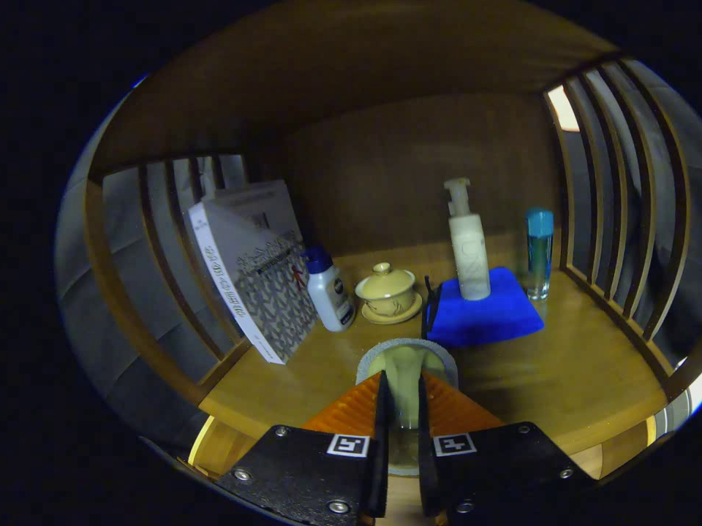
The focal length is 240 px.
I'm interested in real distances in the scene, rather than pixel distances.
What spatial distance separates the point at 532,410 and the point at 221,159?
566mm

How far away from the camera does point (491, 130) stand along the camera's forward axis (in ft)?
0.848

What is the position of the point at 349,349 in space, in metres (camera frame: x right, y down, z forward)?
(-0.005, 0.126, 0.289)

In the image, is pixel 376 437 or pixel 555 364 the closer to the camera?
pixel 376 437

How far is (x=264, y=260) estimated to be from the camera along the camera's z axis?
29.8cm

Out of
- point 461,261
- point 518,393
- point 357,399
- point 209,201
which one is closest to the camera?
point 357,399

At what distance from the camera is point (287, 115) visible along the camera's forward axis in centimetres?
28.8

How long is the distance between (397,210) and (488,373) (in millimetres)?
293

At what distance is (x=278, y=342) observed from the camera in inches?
11.41

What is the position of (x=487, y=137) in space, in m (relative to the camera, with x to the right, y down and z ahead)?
(0.188, -0.220, 0.266)

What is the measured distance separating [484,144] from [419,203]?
151mm

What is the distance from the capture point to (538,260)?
231 mm

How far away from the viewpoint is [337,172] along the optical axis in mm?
371

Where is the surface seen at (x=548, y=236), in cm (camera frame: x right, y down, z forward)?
(22.8, -4.0, 21.0)

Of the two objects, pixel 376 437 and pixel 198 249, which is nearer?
pixel 376 437

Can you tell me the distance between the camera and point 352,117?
0.323 metres

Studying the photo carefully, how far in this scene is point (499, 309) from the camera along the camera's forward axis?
24.2cm

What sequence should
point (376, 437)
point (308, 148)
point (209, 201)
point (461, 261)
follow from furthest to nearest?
point (308, 148) → point (461, 261) → point (209, 201) → point (376, 437)

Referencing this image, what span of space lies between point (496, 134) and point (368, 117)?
19.8 cm

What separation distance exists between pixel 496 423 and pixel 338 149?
0.417m

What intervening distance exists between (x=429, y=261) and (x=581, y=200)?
27.3cm

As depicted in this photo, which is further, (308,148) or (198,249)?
(308,148)

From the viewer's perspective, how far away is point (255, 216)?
0.291 meters
